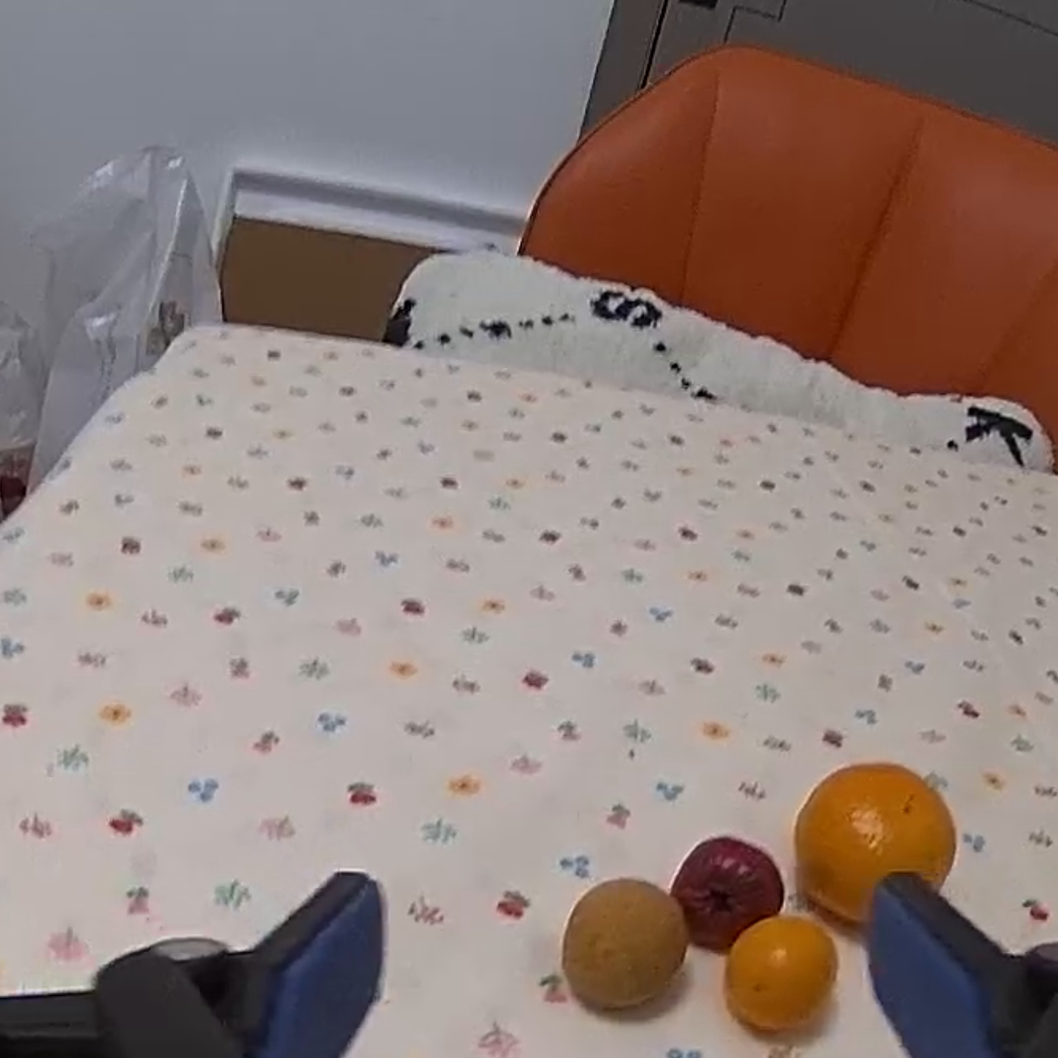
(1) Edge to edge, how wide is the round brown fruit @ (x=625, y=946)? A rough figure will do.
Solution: 26 millimeters
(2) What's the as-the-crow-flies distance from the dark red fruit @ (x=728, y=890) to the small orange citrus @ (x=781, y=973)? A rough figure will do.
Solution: 24 millimeters
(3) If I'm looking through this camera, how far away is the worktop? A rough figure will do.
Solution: 373 millimeters
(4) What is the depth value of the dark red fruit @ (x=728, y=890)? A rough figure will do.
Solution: 252 millimeters
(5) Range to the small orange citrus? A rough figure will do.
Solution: 234 millimeters
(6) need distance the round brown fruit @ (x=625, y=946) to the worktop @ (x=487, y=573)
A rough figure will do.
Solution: 171 millimeters
